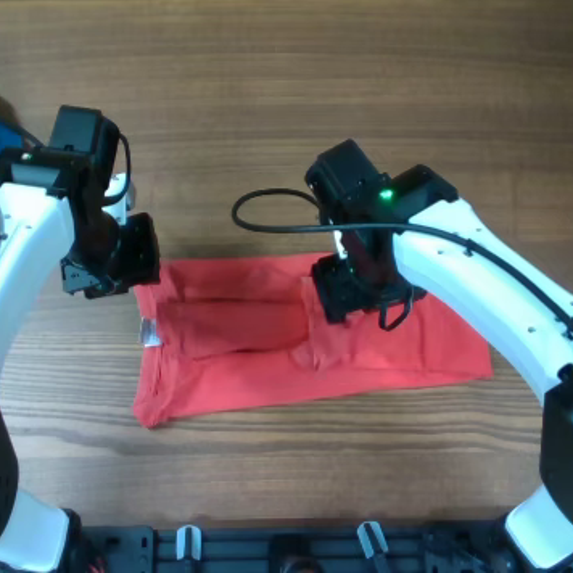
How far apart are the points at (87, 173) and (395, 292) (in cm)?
33.6
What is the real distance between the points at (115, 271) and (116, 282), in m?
0.016
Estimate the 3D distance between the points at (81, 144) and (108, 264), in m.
0.124
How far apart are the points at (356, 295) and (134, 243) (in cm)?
23.3
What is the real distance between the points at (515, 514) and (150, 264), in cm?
41.5
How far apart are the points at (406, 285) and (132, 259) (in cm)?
28.1
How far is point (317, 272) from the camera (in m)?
0.783
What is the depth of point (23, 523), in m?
0.587
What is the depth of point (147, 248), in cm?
74.1
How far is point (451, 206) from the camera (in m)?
0.566
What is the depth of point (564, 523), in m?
0.568
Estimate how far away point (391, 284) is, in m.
0.711
